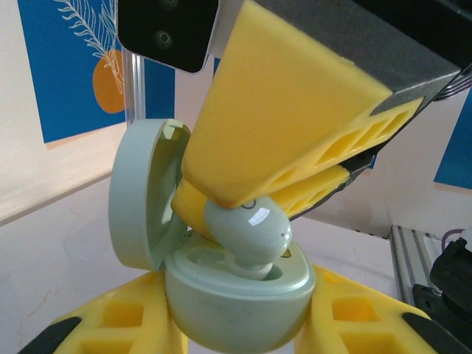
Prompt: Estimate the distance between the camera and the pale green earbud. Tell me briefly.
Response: I'd say 6 centimetres.

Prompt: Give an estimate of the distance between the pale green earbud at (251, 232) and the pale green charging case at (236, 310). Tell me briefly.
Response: Straight line: 2 centimetres.

